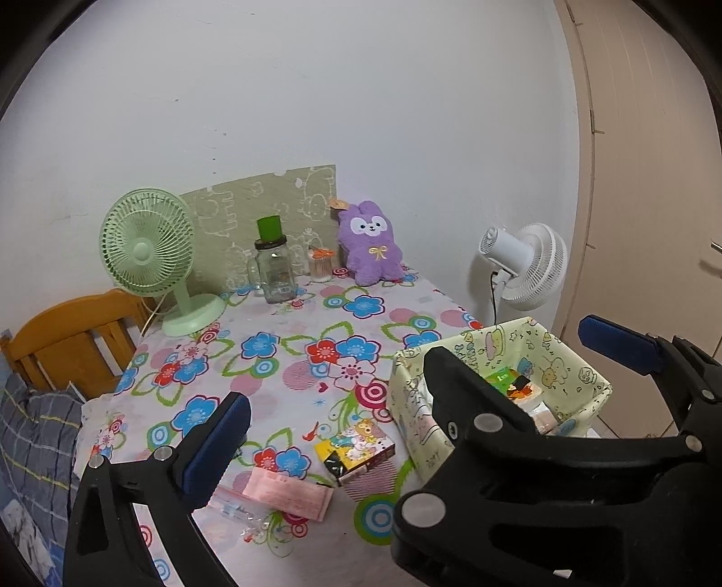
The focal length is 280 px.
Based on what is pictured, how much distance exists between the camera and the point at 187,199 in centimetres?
54.0

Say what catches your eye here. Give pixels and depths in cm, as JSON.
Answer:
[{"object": "cartoon packet", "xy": [357, 449], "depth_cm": 26.1}, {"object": "floral tablecloth", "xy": [289, 361], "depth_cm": 42.6}, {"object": "purple plush rabbit", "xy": [371, 244], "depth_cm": 62.6}]

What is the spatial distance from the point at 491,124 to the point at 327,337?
32.71 inches

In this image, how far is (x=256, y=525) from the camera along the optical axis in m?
0.202

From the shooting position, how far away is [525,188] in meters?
0.821

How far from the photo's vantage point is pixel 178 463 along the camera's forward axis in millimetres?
63

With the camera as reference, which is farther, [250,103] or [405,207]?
[405,207]

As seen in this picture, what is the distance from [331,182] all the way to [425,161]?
27.6cm

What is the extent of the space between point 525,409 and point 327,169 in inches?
25.85

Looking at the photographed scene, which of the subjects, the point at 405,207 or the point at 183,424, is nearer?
the point at 183,424

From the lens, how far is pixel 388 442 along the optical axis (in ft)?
0.875

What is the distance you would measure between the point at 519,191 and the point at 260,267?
897mm

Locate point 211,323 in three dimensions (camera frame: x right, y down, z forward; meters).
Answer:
(-0.335, 0.017, 0.547)

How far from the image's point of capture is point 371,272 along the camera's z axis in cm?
62.8

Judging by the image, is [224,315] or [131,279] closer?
[131,279]

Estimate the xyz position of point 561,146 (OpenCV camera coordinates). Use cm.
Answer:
(81.4, -69.7, 76.7)

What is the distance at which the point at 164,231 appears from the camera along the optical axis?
380 mm

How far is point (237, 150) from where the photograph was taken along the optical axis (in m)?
0.529
